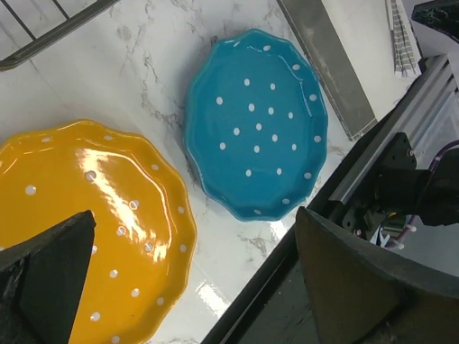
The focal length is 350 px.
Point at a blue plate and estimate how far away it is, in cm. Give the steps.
Position in the image: (256, 122)
Edges: (256, 29), (256, 220)
Apparent span = 220 − 29 = 191 px
Actual span ≈ 19.3 cm
Distance = focal length × actual span / apparent span = 350 × 19.3 / 191 = 35.4 cm
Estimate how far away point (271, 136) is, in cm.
39.0
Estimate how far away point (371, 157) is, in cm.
50.8
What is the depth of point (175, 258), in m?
0.324
